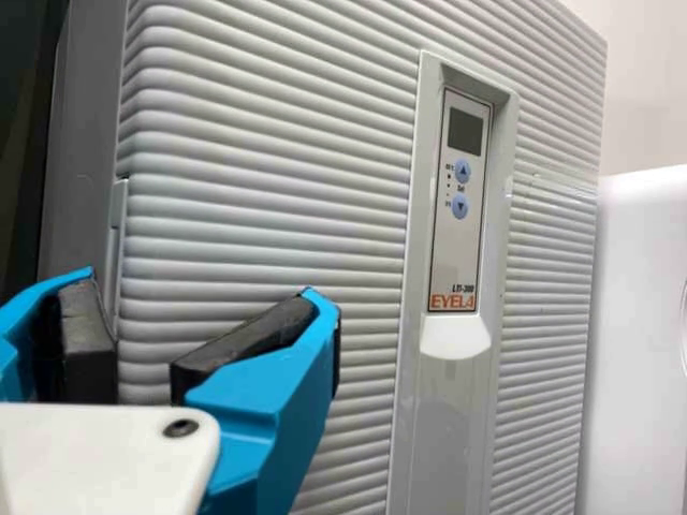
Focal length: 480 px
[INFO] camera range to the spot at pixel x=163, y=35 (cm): 15
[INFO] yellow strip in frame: No
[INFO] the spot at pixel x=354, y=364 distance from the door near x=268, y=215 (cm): 8
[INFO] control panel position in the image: x=456, y=204
